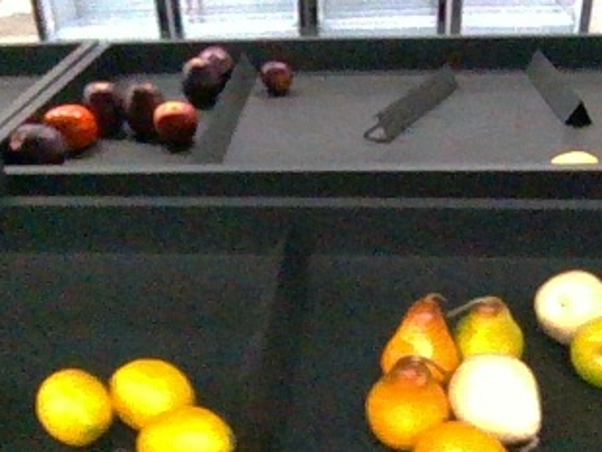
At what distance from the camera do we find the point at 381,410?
26.10 inches

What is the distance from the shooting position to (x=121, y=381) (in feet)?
2.27

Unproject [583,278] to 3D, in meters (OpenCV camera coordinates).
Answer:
(0.294, 0.055, 0.794)

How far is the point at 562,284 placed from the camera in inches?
31.33

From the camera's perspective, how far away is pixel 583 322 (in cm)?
75.9

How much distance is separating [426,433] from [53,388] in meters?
0.33

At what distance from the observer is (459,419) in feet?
2.20

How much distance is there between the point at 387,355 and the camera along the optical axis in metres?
0.74

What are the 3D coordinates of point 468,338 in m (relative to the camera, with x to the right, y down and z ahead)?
(0.165, 0.111, 0.747)

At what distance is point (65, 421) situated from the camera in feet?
2.19

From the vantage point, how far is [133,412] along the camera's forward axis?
0.68 m

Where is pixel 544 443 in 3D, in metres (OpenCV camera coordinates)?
(0.218, 0.194, 0.664)

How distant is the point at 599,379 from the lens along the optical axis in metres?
0.71
